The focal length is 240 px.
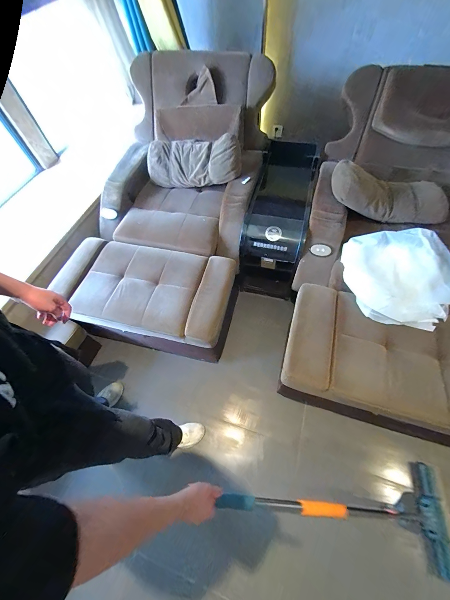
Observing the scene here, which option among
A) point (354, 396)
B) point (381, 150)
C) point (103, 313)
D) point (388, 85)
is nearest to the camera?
point (354, 396)

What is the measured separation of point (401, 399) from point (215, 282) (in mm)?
842

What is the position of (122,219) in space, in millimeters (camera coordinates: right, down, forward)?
(-623, -485, 1483)

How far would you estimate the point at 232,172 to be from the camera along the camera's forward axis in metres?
1.373

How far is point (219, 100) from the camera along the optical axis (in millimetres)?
1412

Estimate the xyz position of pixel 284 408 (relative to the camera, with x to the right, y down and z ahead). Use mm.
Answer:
(323, 593, 1335)

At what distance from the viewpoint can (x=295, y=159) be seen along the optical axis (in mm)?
1565

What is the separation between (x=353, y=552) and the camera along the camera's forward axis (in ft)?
4.016

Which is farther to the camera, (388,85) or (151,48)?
(151,48)

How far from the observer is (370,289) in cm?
105.3

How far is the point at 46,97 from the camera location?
1866mm

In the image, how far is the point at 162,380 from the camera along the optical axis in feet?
4.957

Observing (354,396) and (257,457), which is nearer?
(354,396)

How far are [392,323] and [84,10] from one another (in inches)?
102.00

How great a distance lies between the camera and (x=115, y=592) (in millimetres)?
1017

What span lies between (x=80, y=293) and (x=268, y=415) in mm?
1152

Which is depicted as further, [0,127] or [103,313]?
[0,127]

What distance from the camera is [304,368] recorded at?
96.6 cm

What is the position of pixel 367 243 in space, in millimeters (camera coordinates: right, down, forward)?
(690, -276, 1185)

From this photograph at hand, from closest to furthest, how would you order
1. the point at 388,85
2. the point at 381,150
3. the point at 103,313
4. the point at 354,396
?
the point at 354,396 → the point at 103,313 → the point at 388,85 → the point at 381,150

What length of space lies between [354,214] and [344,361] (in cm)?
82.3

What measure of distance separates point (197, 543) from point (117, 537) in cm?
111.3

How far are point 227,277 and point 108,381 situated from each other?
0.898 meters
